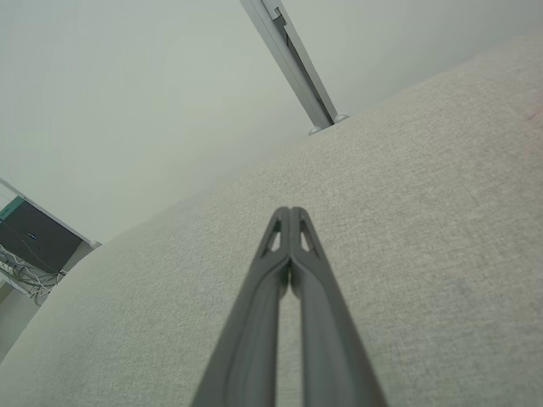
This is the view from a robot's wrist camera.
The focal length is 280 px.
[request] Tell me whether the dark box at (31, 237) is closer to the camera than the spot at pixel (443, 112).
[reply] No
